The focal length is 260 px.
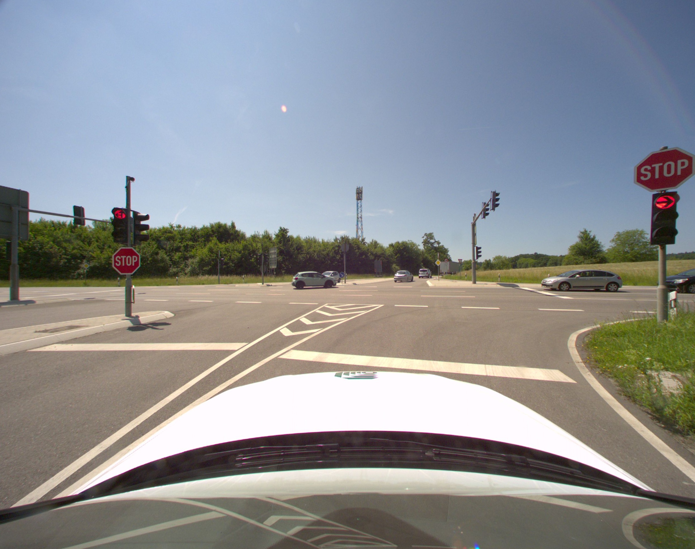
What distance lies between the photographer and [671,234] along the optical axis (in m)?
5.70

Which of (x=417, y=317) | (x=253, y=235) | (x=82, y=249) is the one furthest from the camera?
(x=253, y=235)

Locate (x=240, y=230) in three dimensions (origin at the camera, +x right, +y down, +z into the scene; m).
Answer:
(-25.67, -9.65, 59.62)

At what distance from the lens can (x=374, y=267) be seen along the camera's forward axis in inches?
2723

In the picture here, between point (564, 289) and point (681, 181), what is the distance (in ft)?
46.9

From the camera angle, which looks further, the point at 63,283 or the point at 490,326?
the point at 63,283

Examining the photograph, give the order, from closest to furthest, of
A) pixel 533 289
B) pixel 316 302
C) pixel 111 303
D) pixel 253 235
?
pixel 316 302 < pixel 111 303 < pixel 533 289 < pixel 253 235

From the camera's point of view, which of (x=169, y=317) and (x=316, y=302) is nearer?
(x=169, y=317)

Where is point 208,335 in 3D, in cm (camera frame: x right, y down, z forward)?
(-358, 154, 648)

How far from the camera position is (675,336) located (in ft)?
16.4

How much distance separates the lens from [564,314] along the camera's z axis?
30.6ft

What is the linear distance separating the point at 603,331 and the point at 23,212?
1105 inches

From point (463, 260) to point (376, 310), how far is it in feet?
105

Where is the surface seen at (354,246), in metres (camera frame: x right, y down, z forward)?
(0.53, -6.27, 62.61)

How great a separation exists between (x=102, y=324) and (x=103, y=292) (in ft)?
71.7

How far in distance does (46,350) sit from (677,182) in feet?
45.7

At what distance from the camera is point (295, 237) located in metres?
62.7

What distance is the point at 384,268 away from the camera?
7403 centimetres

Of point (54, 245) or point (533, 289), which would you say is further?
point (54, 245)

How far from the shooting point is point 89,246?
45902mm

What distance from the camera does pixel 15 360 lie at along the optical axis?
476 cm

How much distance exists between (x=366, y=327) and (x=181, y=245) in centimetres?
5480

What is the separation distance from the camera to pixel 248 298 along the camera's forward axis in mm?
15509
